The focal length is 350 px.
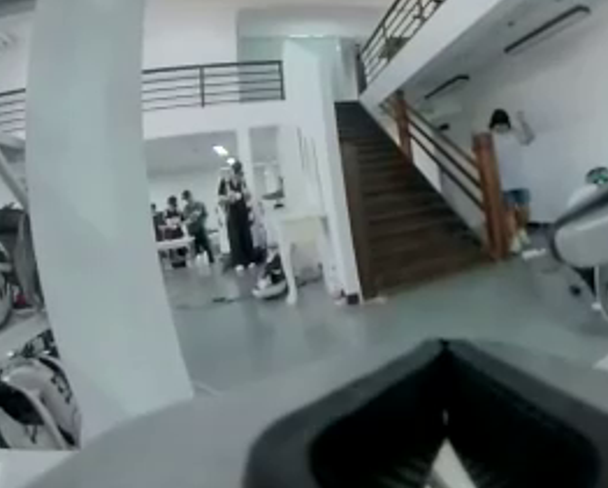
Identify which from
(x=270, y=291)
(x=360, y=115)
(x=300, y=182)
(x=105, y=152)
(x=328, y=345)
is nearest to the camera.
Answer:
(x=105, y=152)

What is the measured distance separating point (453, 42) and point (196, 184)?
502.9 centimetres

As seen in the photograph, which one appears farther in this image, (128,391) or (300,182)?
(300,182)

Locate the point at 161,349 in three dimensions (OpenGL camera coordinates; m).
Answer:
(-0.367, -0.270, -0.935)

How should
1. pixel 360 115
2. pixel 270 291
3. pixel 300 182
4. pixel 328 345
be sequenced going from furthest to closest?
pixel 360 115, pixel 300 182, pixel 270 291, pixel 328 345

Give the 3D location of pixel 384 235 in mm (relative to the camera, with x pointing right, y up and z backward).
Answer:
(768, 68, -3406)

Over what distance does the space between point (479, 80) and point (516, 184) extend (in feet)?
5.054

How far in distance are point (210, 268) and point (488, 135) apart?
14.124 ft

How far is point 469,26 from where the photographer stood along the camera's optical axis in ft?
8.633

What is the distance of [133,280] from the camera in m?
0.852

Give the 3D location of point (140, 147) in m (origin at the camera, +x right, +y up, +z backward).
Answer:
(-0.448, 0.239, -0.944)

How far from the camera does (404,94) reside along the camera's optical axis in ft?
15.684

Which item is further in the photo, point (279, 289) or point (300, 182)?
point (300, 182)

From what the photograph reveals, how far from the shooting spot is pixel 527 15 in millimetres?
2593

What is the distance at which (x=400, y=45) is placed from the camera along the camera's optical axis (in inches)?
180.65

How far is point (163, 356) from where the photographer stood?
939mm

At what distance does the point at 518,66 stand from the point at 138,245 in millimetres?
4188

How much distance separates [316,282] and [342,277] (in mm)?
877

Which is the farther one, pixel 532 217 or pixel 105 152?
pixel 532 217

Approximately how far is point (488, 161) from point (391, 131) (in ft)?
8.371

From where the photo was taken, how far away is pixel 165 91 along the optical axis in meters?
5.795

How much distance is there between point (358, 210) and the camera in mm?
2855

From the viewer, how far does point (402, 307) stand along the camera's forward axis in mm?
2595
